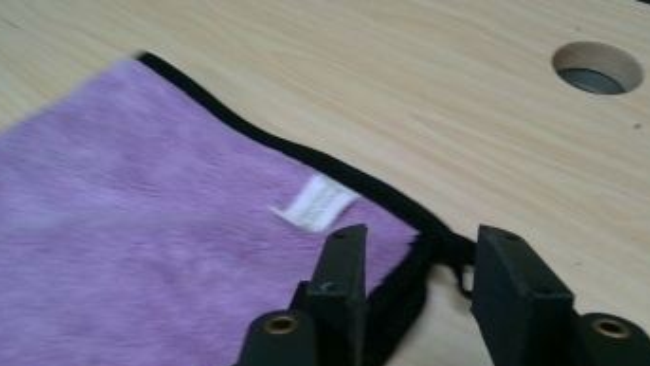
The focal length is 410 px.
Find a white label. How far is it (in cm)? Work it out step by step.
Position in the image: (313, 201)
Endpoints: (292, 225), (333, 181)
Span in pixels = √((333 - 292)² + (225 - 181)²) = 60 px
True span ≈ 2.5 cm
Depth = focal length · true span / span in pixels = 410 · 2.5 / 60 = 17.1 cm
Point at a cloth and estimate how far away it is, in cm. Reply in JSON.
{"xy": [122, 219], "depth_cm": 16.8}
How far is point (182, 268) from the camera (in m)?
0.156
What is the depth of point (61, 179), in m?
0.179
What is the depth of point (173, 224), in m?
0.167
